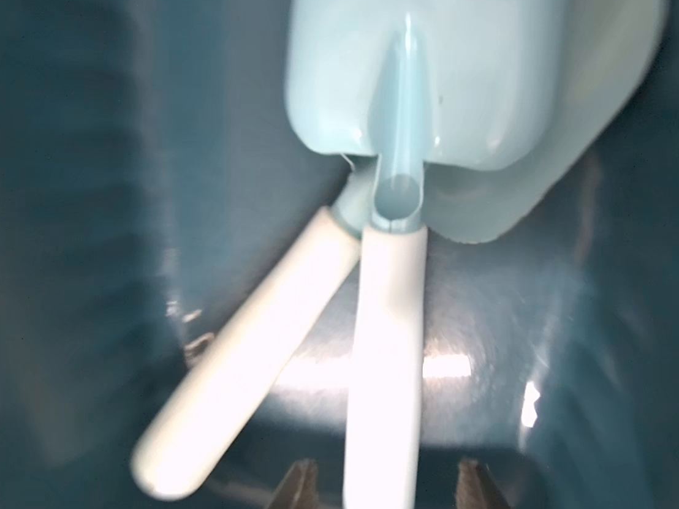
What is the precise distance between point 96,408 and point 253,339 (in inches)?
2.23

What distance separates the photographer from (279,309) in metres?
0.125

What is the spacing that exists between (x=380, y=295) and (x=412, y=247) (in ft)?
0.048

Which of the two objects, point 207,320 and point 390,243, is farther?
point 207,320

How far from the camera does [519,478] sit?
144 mm

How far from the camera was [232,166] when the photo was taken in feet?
0.456

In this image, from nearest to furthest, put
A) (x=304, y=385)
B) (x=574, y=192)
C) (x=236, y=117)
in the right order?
(x=574, y=192) < (x=236, y=117) < (x=304, y=385)

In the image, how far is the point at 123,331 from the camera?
14.7 cm

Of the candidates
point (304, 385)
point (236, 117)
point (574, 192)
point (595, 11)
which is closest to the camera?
point (595, 11)

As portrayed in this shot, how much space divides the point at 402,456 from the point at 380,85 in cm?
9.6

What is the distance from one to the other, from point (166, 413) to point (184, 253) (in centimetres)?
4.9

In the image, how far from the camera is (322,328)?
0.148 m

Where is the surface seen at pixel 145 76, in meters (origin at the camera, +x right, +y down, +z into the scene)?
(-0.059, -0.052, 0.135)

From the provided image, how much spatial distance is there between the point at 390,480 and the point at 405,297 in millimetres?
53

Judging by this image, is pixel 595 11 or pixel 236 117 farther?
pixel 236 117

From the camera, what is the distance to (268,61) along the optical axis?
0.126 m

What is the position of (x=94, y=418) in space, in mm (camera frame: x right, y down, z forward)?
(-75, 47, 141)

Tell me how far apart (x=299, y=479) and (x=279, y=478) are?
0.093m

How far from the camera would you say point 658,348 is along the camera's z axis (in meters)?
0.082

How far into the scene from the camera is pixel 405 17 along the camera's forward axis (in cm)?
8.8

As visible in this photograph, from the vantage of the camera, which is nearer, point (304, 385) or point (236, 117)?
point (236, 117)

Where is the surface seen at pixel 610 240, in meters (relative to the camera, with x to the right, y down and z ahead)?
(0.073, -0.004, 0.103)

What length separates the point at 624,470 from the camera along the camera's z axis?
0.298 ft
